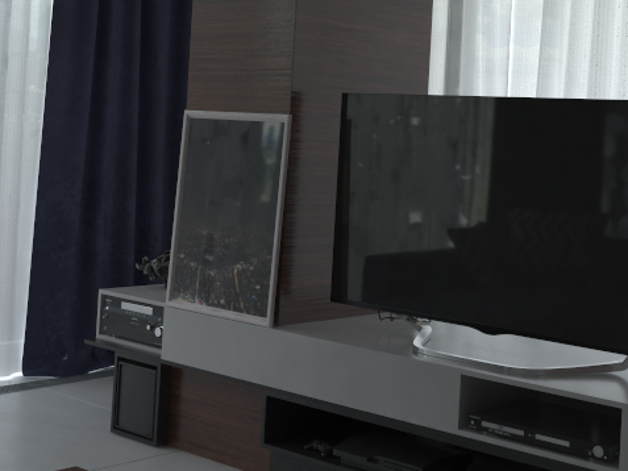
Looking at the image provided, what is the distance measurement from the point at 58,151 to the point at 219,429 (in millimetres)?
1720

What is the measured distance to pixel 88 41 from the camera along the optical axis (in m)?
5.19

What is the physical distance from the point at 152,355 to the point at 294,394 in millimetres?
686

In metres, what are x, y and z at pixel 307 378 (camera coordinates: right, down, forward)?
(-0.02, 0.45, 3.75)

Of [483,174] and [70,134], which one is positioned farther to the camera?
[70,134]

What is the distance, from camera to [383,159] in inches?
149

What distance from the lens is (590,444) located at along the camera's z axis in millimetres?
3140

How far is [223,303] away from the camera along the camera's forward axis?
4.00m

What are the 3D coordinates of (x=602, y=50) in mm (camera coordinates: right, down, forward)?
(1171, -752, 4717)

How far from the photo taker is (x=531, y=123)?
11.3 feet

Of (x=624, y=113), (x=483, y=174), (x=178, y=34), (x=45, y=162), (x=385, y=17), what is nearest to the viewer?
(x=624, y=113)

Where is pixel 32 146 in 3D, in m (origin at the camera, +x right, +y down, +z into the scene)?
(-1.25, -0.39, 5.11)

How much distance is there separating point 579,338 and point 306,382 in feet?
2.90

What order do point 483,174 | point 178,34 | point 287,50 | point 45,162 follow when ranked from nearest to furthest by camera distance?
point 483,174, point 287,50, point 45,162, point 178,34

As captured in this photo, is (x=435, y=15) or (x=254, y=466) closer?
(x=254, y=466)

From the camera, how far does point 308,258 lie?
3.99 metres

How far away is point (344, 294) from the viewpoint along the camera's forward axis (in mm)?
3908

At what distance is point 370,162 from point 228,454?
1120mm

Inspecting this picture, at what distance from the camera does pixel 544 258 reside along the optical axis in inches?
135

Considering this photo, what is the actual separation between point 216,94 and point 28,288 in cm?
164

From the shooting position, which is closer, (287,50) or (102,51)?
(287,50)

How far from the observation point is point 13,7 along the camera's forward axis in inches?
196

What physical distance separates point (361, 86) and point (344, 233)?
22.4 inches
